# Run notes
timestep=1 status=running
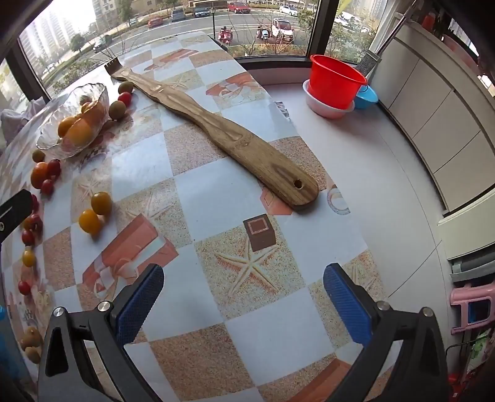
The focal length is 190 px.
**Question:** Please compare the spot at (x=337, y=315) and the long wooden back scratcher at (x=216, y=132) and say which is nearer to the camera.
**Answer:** The spot at (x=337, y=315).

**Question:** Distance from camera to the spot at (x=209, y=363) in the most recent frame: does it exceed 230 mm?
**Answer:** No.

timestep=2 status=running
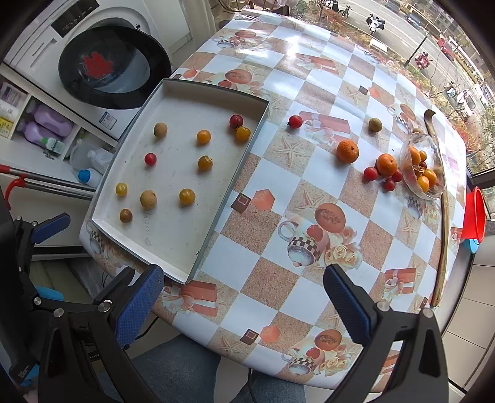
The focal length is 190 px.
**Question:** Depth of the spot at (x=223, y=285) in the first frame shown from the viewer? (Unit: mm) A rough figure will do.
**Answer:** Approx. 130 mm.

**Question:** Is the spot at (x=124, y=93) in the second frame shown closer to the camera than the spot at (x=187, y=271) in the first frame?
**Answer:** No.

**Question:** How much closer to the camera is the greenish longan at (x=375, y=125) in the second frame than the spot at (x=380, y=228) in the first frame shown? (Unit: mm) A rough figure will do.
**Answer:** 464 mm.

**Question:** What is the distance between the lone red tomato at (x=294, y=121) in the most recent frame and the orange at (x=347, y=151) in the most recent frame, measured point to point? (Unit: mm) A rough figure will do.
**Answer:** Approx. 94 mm.

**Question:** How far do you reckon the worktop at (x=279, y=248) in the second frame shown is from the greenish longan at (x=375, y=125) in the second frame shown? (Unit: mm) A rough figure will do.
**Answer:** Approx. 279 mm.

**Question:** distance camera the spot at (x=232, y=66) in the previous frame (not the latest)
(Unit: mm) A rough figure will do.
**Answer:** Approx. 227 mm.

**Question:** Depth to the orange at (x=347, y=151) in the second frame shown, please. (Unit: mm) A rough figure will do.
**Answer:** Approx. 244 mm.

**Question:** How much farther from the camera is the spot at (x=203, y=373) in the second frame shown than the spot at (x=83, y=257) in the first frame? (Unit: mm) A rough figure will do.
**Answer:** 152 mm.

